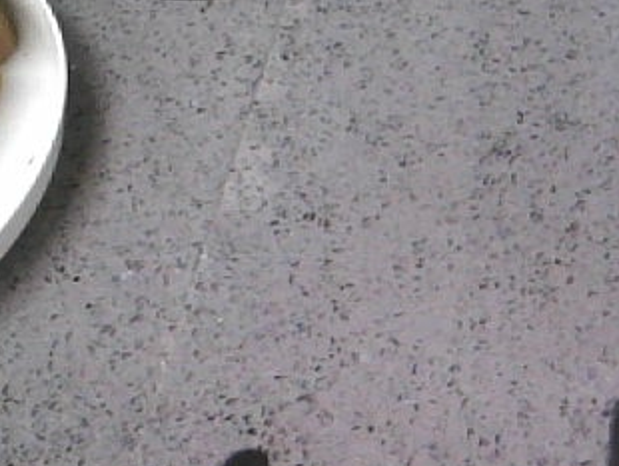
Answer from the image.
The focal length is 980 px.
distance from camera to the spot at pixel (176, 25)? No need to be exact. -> Measured from the camera, the spot at pixel (176, 25) is 0.35 m away.
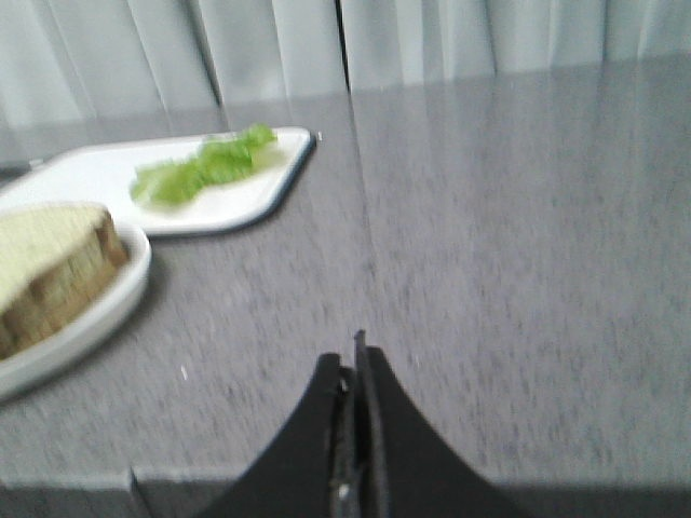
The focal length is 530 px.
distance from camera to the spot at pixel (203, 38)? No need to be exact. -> Measured from the camera, the spot at pixel (203, 38) is 0.75 m away.
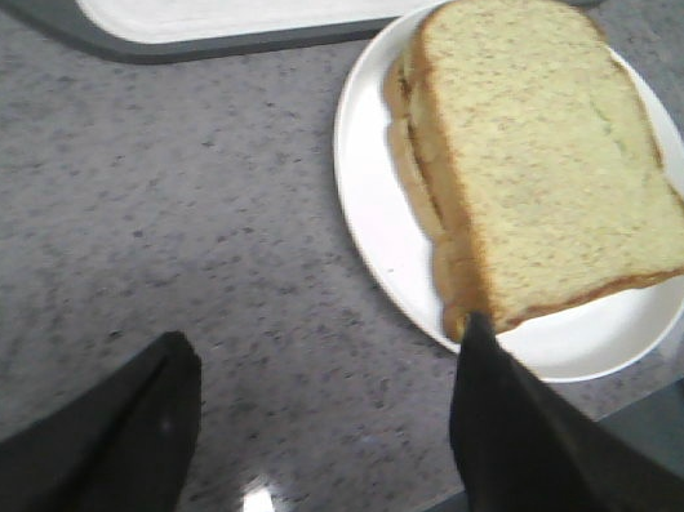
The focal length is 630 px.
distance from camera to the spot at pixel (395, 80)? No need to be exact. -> Measured from the camera, the spot at pixel (395, 80) is 0.28 m away.
